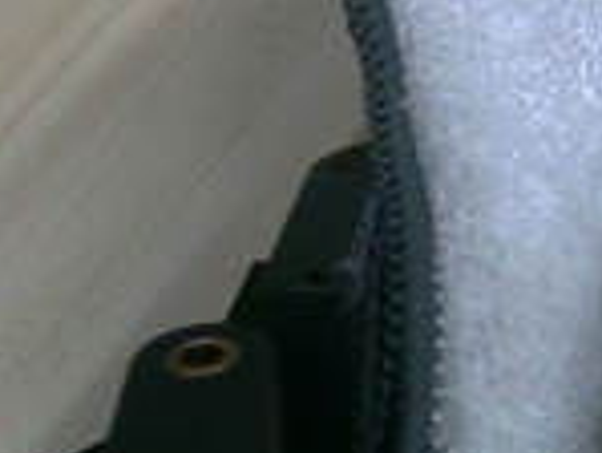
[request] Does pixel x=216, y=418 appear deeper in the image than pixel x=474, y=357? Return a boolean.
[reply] false
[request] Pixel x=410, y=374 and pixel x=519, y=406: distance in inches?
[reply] about 0.5 inches
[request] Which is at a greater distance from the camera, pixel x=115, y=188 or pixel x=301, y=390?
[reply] pixel x=115, y=188
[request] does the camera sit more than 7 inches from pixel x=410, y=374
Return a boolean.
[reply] false
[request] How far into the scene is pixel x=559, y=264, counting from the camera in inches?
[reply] about 3.8 inches
